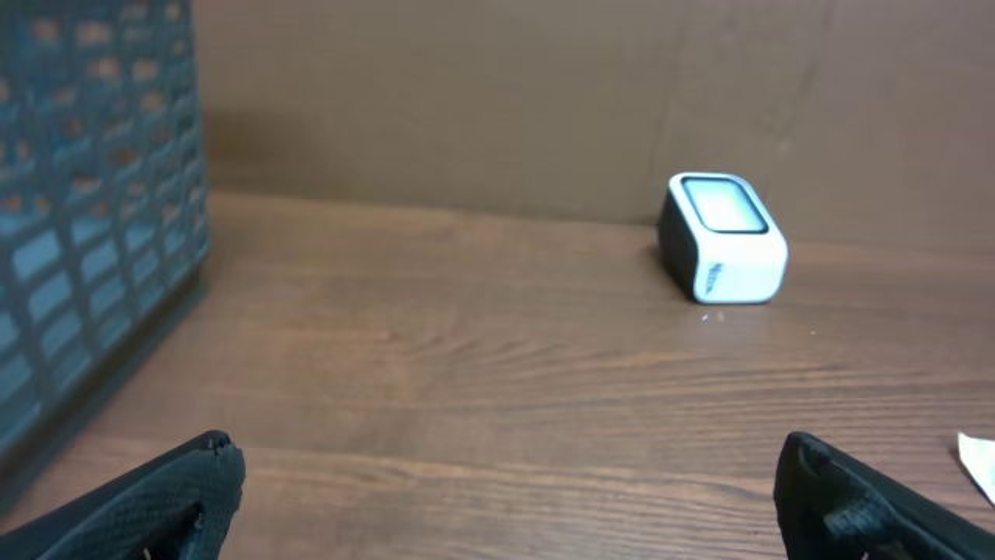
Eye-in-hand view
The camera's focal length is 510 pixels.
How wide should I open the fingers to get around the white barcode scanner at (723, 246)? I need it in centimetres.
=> 11.6 centimetres
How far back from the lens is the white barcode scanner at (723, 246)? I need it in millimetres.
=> 455 millimetres
